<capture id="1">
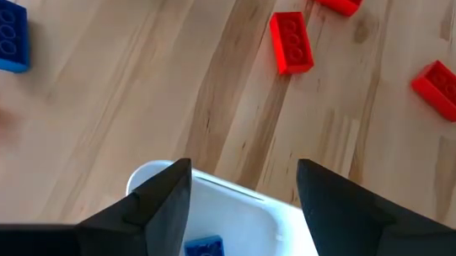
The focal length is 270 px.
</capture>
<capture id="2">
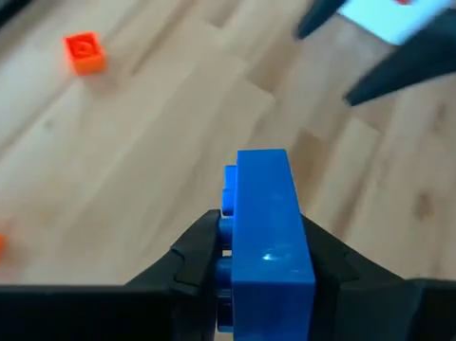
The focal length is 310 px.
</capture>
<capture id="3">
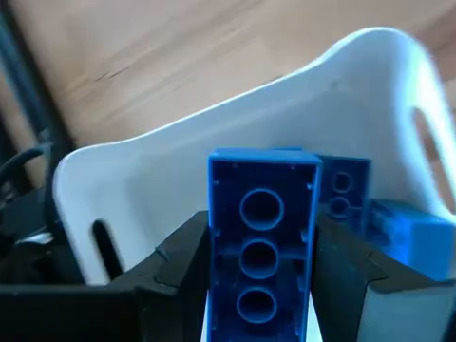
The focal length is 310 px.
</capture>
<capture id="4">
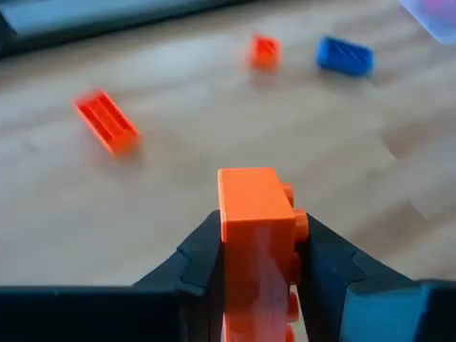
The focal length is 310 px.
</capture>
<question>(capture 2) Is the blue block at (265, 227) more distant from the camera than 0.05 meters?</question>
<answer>yes</answer>
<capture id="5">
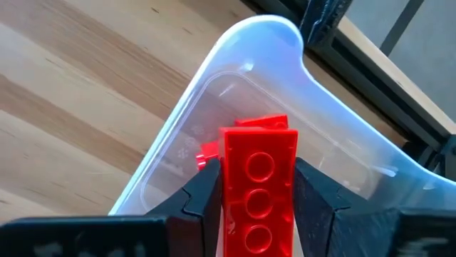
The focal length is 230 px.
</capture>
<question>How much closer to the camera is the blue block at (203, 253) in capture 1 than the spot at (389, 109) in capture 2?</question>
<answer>0.133 meters</answer>
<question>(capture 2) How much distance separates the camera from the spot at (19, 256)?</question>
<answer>0.246 meters</answer>
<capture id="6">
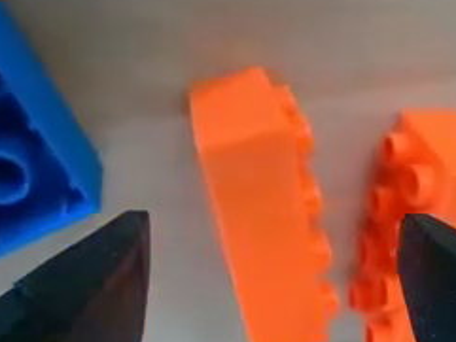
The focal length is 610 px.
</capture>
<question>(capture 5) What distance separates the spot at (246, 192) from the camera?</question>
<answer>0.091 meters</answer>
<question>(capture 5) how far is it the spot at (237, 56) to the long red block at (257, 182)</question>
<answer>0.100 meters</answer>
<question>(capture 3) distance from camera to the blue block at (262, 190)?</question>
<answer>0.086 meters</answer>
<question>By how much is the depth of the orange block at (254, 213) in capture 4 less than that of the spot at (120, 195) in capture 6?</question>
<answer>0.078 meters</answer>
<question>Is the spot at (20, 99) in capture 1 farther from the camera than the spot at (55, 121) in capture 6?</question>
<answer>yes</answer>
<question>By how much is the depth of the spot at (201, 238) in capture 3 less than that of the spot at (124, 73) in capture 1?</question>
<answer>0.191 meters</answer>
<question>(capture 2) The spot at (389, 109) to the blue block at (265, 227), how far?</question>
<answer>0.339 meters</answer>
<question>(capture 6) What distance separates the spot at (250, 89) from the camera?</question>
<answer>0.140 meters</answer>
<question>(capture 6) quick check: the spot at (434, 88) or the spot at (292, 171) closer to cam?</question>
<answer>the spot at (292, 171)</answer>
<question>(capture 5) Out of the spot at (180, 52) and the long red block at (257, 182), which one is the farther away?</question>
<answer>the spot at (180, 52)</answer>
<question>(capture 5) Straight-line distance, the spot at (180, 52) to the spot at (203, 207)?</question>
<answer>0.119 meters</answer>
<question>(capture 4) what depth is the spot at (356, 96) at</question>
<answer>0.380 meters</answer>
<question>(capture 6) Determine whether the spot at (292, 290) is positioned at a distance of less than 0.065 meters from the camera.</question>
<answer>no</answer>
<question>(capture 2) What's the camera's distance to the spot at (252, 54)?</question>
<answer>0.351 meters</answer>
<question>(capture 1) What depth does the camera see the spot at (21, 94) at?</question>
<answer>0.256 meters</answer>
